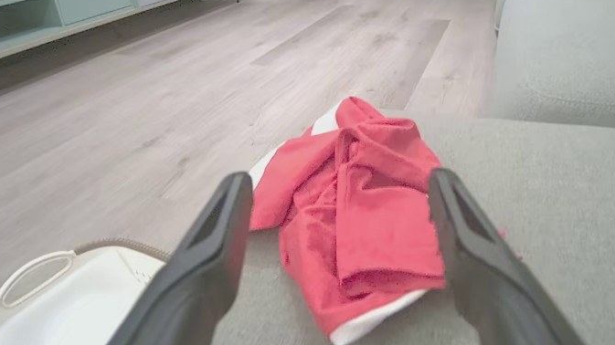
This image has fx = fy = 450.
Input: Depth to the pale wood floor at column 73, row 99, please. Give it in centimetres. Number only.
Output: 170.0
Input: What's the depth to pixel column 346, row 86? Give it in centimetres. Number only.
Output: 160.6
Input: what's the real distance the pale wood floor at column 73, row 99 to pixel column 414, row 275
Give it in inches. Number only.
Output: 69.0
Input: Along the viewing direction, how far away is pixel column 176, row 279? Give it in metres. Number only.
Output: 0.076
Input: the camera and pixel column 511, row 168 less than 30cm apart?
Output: no
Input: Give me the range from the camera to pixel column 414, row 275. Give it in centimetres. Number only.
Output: 25.5
